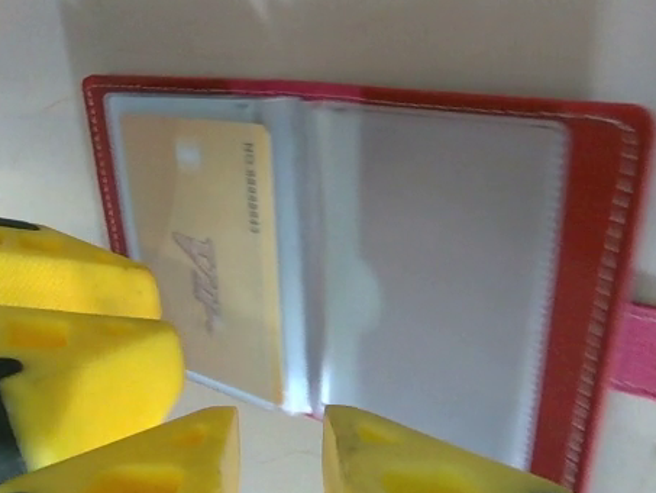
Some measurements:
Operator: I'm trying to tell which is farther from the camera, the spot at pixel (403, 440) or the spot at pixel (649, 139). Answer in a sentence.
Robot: The spot at pixel (649, 139) is more distant.
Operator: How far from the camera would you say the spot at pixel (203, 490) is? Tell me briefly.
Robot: About 6.4 cm from the camera.
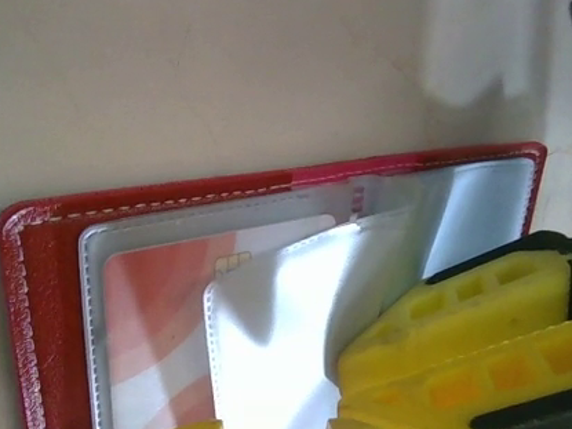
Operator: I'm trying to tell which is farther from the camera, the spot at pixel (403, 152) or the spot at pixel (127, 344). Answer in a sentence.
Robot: The spot at pixel (403, 152) is more distant.
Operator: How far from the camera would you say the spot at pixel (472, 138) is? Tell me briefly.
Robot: About 15.7 cm from the camera.
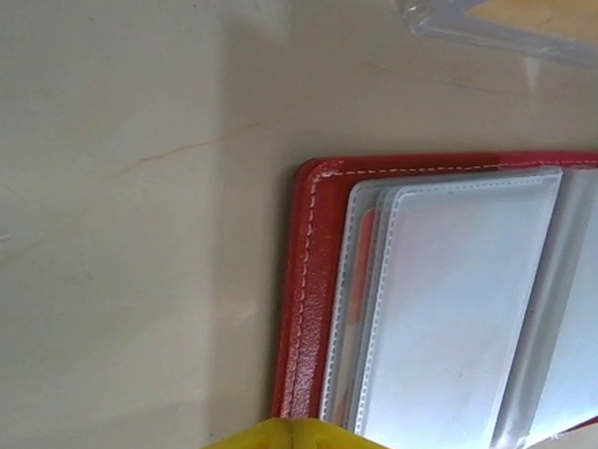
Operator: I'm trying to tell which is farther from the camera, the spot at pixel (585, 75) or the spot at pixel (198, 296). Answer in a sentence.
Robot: The spot at pixel (585, 75) is more distant.
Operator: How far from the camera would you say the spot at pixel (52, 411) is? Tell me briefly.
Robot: About 10.0 cm from the camera.
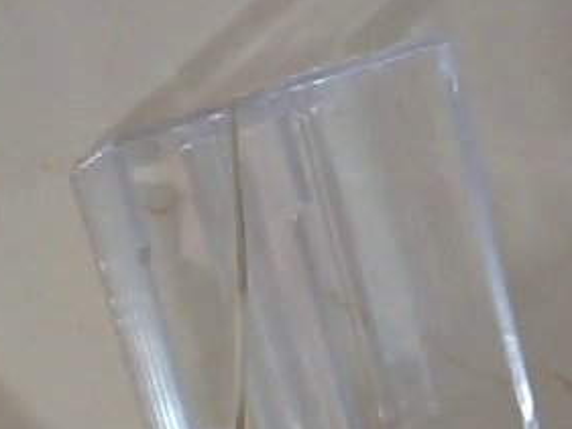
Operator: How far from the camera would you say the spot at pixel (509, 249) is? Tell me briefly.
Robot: About 21.6 cm from the camera.
